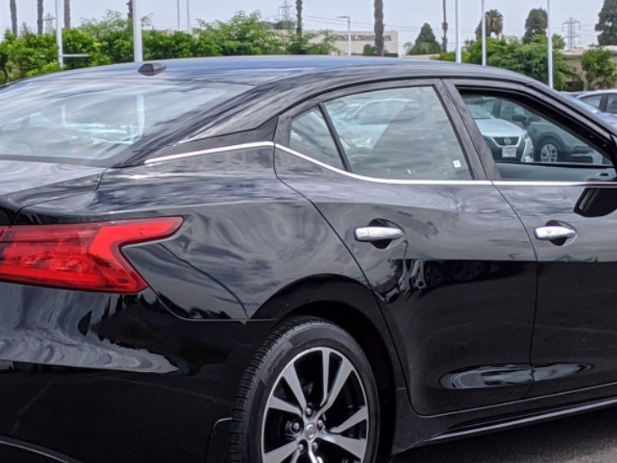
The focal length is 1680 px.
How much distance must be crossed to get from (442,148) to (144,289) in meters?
1.52

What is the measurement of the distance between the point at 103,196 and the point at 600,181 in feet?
7.76

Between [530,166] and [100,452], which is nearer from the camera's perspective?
[100,452]

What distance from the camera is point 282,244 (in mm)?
4974

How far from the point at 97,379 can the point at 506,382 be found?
68.8 inches

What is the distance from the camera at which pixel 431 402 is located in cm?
549

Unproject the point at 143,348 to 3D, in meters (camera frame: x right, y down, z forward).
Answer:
(-0.45, 0.32, 4.62)

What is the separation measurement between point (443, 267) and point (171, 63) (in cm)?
129

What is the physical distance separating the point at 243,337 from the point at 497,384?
1254 millimetres

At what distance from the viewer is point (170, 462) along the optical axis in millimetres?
4706

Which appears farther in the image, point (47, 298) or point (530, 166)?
point (530, 166)

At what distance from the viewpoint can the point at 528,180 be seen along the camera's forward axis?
619 cm

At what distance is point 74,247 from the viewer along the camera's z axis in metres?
4.57

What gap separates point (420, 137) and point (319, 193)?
2.17 feet

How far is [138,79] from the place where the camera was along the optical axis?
5.76m

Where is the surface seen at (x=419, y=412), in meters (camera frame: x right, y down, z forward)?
(0.36, 0.59, 5.45)

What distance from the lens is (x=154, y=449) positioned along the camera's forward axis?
4.67 m

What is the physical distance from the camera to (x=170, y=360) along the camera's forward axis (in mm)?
4658

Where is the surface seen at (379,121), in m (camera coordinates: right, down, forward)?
(0.24, -0.37, 5.64)

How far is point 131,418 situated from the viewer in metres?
4.61
